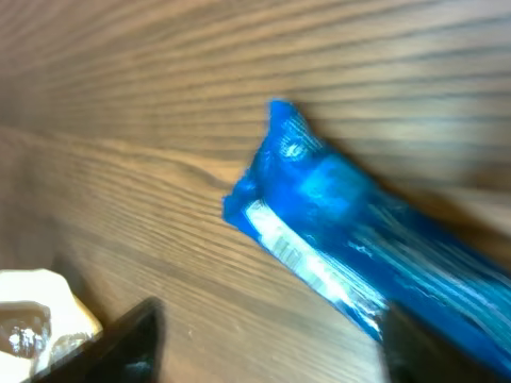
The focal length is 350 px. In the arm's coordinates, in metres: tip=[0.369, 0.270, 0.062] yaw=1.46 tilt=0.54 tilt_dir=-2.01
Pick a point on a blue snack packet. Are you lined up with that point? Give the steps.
Blue snack packet: pixel (371, 253)
Spot straight below the gripper: (321, 260)
Gap right in the picture: about 0.017 m
Gap up in the picture: about 0.005 m
Picture right, in the arm's axes = (cos(yaw), sin(yaw)) = (cos(1.46), sin(1.46)) = (0.111, 0.994)
Picture up, in the arm's axes = (-sin(yaw), cos(yaw)) = (-0.994, 0.111)
Move = gap right * picture right + gap up * picture up = 0.017 * (0.111, 0.994) + 0.005 * (-0.994, 0.111) = (-0.003, 0.017) m
Goal = tip + move = (0.369, 0.270) + (-0.003, 0.017) = (0.366, 0.287) m
Distance to move = sqrt((-0.003)^2 + 0.017^2) = 0.017 m
Lined up (within 0.02 m)? 0.017 < 0.02, so yes
